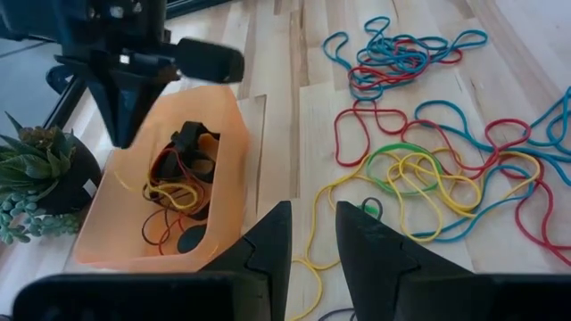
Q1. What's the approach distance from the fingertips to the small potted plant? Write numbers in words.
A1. eighteen centimetres

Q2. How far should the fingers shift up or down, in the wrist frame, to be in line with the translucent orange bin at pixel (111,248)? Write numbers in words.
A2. down: eleven centimetres

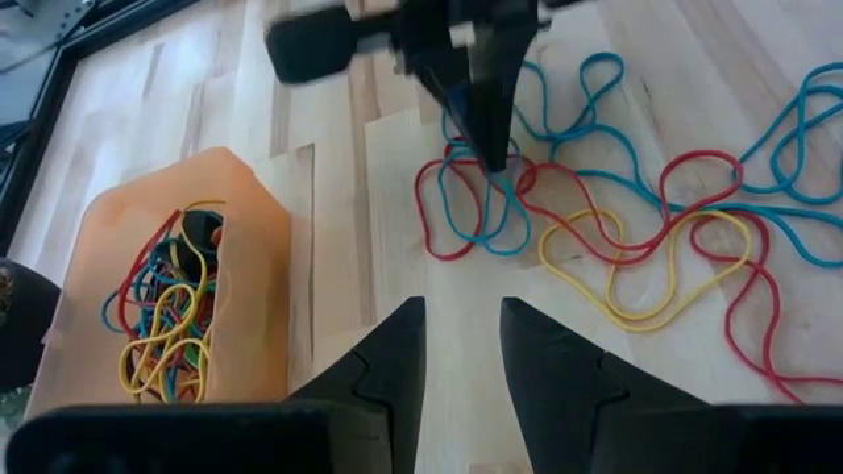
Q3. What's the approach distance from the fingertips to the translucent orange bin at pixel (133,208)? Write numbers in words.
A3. twenty centimetres

